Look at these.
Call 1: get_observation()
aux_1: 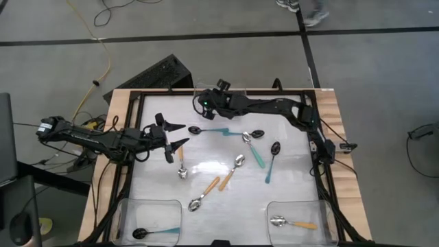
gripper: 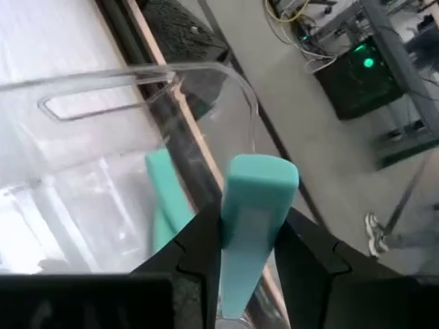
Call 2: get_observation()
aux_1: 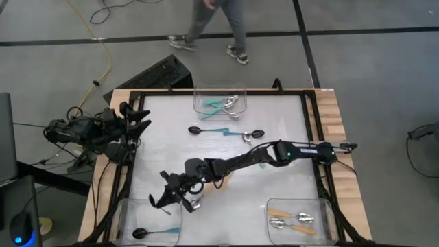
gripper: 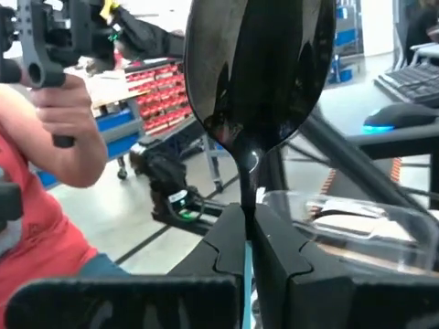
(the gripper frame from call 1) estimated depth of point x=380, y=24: 2.08 metres
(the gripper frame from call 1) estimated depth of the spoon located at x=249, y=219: 0.09 metres
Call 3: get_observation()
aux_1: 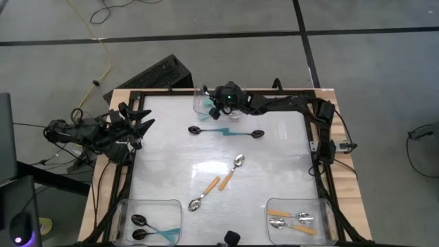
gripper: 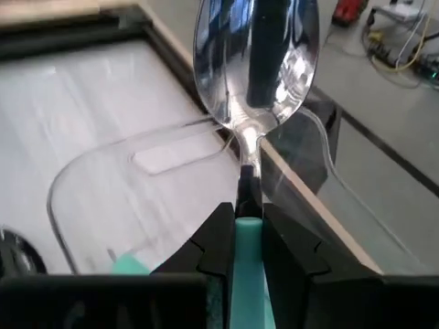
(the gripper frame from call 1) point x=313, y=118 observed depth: 2.24 metres
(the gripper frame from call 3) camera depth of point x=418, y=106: 1.93 metres
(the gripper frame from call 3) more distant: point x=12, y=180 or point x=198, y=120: Point x=198, y=120
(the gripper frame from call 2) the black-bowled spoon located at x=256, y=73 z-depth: 0.09 metres
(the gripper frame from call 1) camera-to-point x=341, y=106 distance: 2.42 metres
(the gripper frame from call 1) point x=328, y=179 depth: 2.08 metres
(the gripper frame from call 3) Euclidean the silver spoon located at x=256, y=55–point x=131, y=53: 0.36 metres
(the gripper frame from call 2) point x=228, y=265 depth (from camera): 0.06 metres
